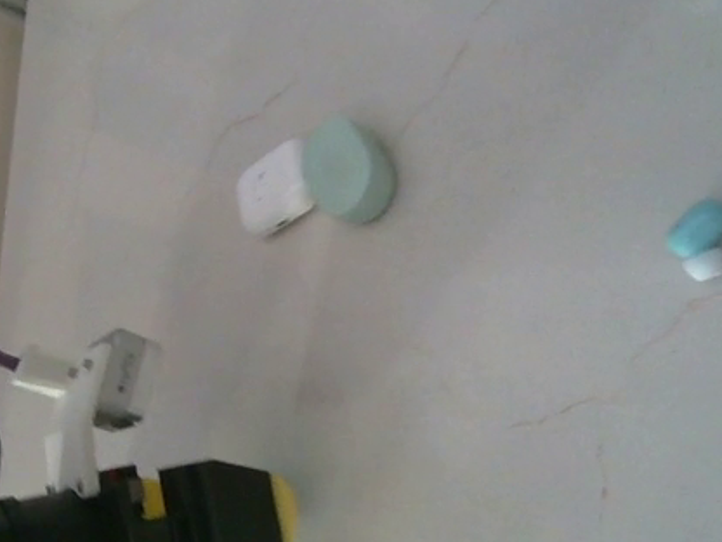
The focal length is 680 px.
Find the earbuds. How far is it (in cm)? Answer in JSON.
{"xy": [700, 238], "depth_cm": 23.1}
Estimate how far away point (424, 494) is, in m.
0.317
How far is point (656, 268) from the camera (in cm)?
25.2
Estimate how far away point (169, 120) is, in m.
0.528
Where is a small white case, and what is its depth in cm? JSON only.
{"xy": [269, 191], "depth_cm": 39.4}
